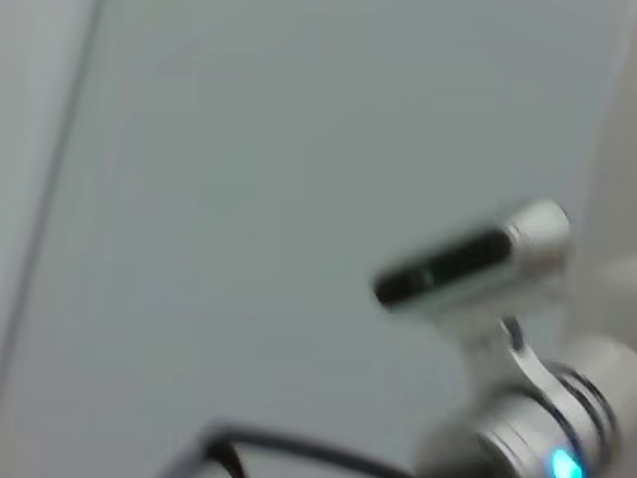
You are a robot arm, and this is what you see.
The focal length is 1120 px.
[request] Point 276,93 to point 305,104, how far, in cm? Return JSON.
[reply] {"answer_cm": 2.3}
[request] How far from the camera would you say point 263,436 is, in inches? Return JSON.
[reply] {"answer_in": 31.5}
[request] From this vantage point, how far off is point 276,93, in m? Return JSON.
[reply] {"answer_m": 0.788}
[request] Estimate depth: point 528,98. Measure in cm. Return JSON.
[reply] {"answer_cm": 75.9}
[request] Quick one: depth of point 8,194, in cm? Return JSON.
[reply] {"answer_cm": 75.7}
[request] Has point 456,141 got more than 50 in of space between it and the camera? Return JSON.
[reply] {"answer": false}
